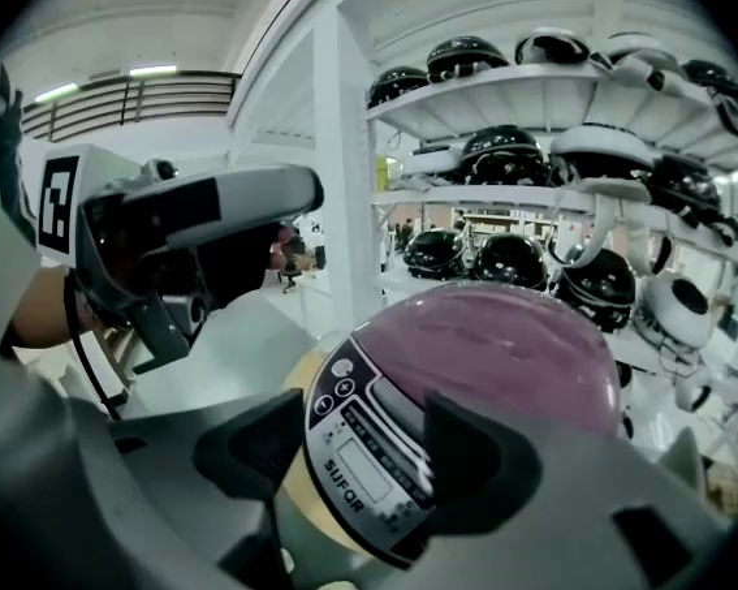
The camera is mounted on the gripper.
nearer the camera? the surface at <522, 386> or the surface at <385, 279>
The surface at <522, 386>
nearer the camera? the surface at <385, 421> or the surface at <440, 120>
The surface at <385, 421>
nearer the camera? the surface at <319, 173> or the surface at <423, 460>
The surface at <423, 460>
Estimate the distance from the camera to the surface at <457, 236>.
~104.0cm
